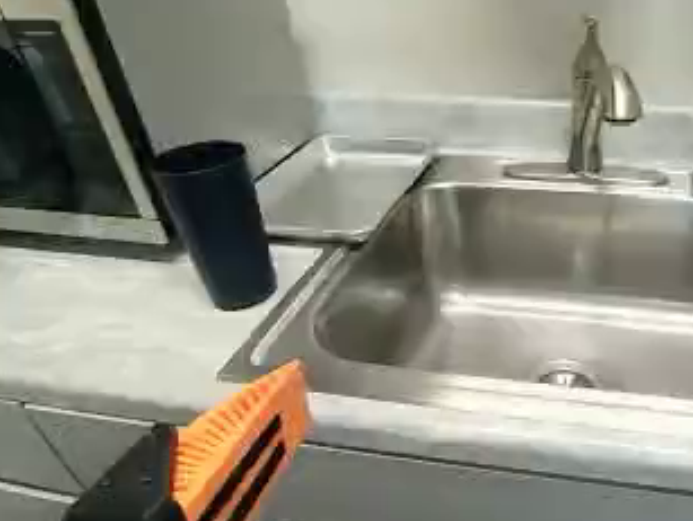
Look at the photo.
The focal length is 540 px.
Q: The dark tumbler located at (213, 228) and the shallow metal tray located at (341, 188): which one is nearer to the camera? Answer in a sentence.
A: Measured from the camera, the closer of the dark tumbler located at (213, 228) and the shallow metal tray located at (341, 188) is the dark tumbler.
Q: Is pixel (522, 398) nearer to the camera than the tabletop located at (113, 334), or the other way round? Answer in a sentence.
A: In the comparison between the tabletop located at (113, 334) and pixel (522, 398), the closer to the camera is pixel (522, 398).
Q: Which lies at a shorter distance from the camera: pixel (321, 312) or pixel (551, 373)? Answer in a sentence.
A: Comparing pixel (321, 312) and pixel (551, 373), the smaller distance from the camera belongs to pixel (321, 312).
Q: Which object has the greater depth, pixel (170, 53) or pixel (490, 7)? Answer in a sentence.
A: Of pixel (170, 53) and pixel (490, 7), the one with the larger depth is pixel (490, 7).
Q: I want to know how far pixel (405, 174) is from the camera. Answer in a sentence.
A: From the viewpoint of this photo, pixel (405, 174) is 82.1 centimetres away.
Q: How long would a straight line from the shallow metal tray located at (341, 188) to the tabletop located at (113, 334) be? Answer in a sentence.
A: Measured point to point, the shallow metal tray located at (341, 188) and the tabletop located at (113, 334) are 33.8 centimetres apart.
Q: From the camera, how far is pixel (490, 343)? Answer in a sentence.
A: The image puts pixel (490, 343) at a depth of 76.8 centimetres.
